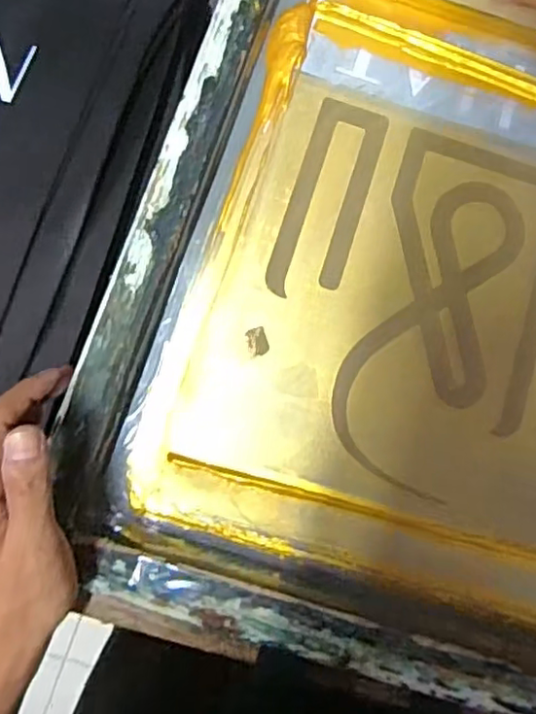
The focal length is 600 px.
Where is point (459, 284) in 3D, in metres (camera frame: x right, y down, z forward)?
(0.141, -0.054, 0.427)

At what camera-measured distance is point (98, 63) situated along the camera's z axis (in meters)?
0.48

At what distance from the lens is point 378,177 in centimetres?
42.6

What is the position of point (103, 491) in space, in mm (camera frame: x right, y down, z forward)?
(-103, 80, 439)

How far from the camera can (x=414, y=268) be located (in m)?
0.43

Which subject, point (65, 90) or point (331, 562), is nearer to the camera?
point (331, 562)

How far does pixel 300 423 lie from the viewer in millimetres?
438

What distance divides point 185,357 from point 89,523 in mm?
114

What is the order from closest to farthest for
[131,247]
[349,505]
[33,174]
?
1. [131,247]
2. [349,505]
3. [33,174]

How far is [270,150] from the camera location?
42.6 cm

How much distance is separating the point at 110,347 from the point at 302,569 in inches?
7.58

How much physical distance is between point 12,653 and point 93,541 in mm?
62

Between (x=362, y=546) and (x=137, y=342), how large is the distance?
0.20 m

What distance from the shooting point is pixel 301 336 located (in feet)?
1.43

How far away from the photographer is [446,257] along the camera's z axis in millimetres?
427

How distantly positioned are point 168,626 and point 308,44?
0.41 meters

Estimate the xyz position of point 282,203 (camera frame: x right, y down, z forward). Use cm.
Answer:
(1.0, -11.3, 42.8)

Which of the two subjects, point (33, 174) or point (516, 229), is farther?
point (33, 174)

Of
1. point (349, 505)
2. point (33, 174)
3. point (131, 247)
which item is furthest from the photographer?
point (33, 174)

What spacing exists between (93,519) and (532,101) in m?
0.43

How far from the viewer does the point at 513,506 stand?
1.413 feet

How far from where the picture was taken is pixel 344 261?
0.43 meters
